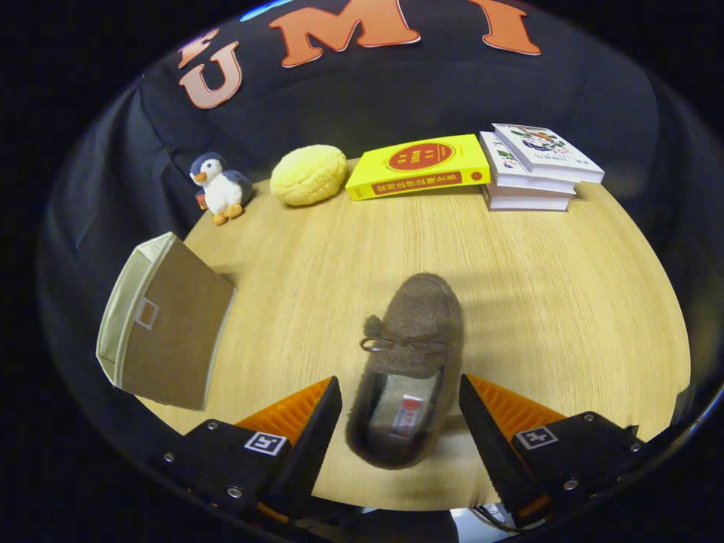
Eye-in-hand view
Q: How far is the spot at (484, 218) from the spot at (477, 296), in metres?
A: I get 0.158 metres.
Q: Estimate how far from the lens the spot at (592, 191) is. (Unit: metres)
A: 0.304 metres from the camera.
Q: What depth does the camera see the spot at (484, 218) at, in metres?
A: Somewhere near 0.344 metres.
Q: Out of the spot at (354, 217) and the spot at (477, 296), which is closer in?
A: The spot at (477, 296) is the nearer one.
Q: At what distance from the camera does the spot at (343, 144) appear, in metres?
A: The camera is 0.627 metres from the spot at (343, 144).
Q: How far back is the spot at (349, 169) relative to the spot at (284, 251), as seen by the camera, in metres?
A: 0.102 metres.
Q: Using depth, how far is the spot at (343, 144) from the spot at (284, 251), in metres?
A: Around 0.426 metres.
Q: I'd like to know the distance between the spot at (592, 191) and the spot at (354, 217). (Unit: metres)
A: Looks like 0.486 metres.
